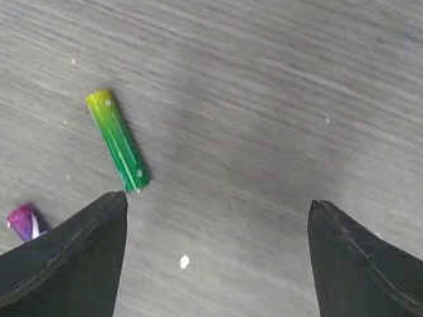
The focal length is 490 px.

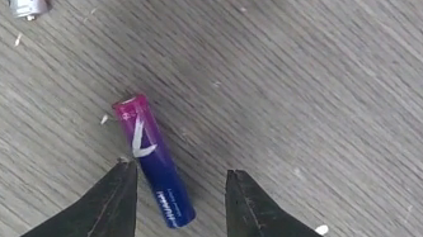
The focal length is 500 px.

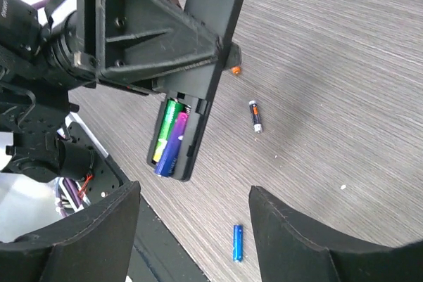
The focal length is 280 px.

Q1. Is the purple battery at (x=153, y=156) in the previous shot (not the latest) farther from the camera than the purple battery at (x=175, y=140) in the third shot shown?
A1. No

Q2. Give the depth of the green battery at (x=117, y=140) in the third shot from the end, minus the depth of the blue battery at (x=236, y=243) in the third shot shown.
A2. -5.0 in

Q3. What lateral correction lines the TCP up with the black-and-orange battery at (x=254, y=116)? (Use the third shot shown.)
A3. 2.8 in right

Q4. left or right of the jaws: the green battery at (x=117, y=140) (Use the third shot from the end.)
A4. Left

